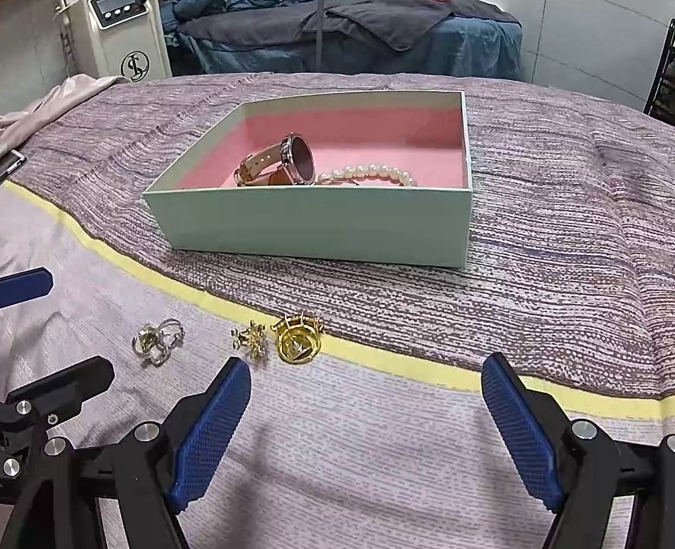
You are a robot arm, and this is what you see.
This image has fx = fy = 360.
Please tell me the depth of point column 175, row 462 as seen from the camera. Round it. Don't use digits. seven centimetres
What is the distance between point column 86, row 277 and point column 175, row 462, measured point to point? Round it. Don't use digits. twenty-two centimetres
does point column 86, row 277 sit further than 40 centimetres away from the lens no
how far between point column 478, row 253 and point column 186, row 310
Round it. Don't use digits. seventeen centimetres
how far away is point column 186, row 310 from the camera in this shot
Round it. Don't use digits. nineteen centimetres
Determine whether point column 399, row 422 is positioned farther from the camera than point column 465, row 130. no
Is point column 347, row 222 nearer than 40 centimetres to the camera or not? yes
